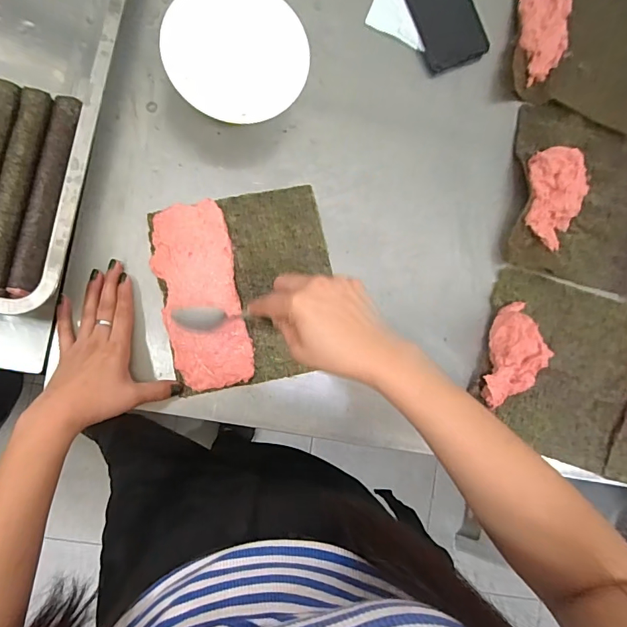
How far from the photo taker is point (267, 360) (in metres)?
0.46

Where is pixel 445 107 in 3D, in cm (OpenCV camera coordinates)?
(14.6, -23.6, 56.6)

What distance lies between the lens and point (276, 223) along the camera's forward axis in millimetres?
486

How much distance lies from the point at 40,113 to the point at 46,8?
0.439 ft

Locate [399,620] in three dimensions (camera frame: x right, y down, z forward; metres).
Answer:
(0.033, 0.122, 0.169)

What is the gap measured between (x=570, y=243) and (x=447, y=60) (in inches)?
10.20

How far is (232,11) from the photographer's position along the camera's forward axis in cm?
45.7

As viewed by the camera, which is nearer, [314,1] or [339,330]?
[339,330]

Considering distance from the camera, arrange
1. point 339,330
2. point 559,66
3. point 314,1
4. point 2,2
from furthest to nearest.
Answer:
point 559,66, point 314,1, point 2,2, point 339,330

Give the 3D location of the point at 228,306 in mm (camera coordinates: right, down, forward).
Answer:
(-91, -6, 448)

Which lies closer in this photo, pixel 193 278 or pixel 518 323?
pixel 193 278

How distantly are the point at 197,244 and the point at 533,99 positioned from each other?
44.2 centimetres

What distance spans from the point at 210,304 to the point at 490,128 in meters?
0.39

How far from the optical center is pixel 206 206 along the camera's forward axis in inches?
18.15

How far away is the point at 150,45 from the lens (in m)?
0.48

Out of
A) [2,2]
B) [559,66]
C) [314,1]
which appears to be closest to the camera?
[2,2]

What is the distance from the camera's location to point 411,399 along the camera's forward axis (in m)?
0.33

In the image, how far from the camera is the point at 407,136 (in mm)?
550

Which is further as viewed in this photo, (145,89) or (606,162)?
(606,162)

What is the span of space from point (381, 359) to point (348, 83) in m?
0.36

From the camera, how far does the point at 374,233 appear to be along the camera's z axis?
20.39 inches

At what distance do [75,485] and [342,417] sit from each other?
943 millimetres

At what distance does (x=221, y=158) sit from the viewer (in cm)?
48.4
